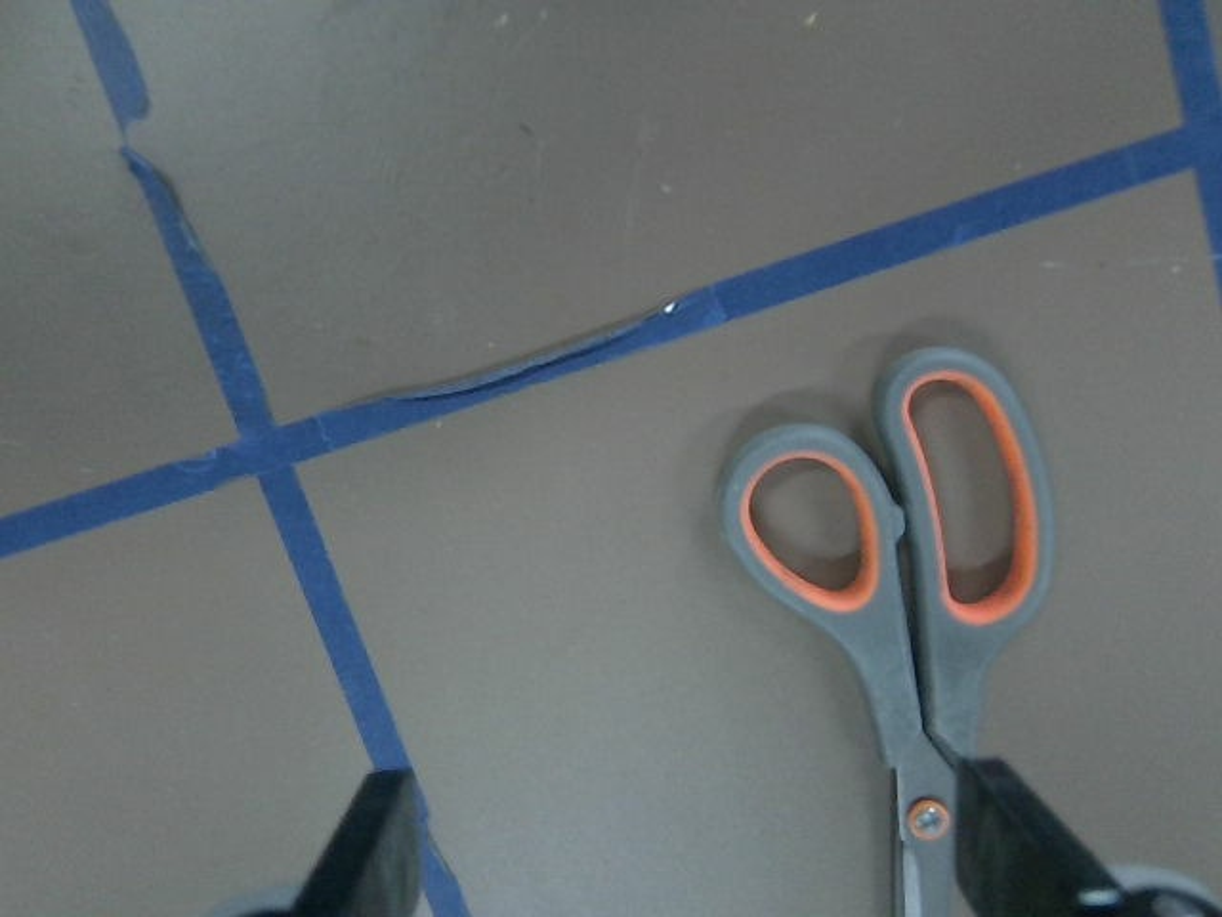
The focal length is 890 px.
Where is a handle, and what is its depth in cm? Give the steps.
Pixel: (965, 635)
Edge pixels: (911, 557), (1051, 534)
Size in pixels = sqrt((1051 - 911)**2 + (557 - 534)**2) = 142 px
Actual size ~ 3.5 cm
Depth = focal length * actual size / size in pixels = 890 * 3.5 / 142 = 21.9 cm
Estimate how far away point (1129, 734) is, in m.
0.234
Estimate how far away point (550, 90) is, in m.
0.207
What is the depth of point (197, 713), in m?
0.236
